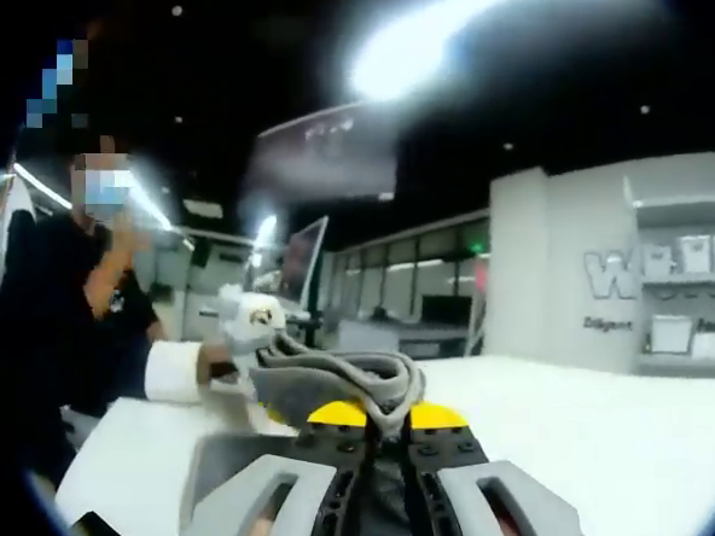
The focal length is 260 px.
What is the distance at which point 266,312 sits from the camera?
29.5 centimetres

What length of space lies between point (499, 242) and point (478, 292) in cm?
59.9

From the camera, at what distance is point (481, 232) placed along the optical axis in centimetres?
339.0

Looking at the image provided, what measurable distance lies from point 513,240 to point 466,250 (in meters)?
1.27

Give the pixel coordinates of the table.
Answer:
[582,427]

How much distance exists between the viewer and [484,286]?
249.7cm

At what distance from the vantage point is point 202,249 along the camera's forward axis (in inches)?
154.98

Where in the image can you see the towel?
(342, 385)

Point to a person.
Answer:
(69, 307)

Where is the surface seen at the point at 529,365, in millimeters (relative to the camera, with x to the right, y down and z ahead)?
(632, 357, 745)

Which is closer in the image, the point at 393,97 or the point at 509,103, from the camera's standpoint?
the point at 393,97

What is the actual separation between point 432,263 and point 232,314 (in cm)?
406.1

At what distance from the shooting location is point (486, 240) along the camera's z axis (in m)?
3.30

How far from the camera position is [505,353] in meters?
2.14

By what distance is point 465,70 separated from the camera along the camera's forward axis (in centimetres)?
149.1

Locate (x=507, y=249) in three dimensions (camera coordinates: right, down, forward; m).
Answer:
(1.551, -0.212, 2.339)

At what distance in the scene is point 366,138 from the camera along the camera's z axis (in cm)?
63.6

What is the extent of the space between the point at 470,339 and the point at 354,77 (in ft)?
9.23

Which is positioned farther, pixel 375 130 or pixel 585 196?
pixel 585 196

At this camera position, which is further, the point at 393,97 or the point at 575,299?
the point at 575,299
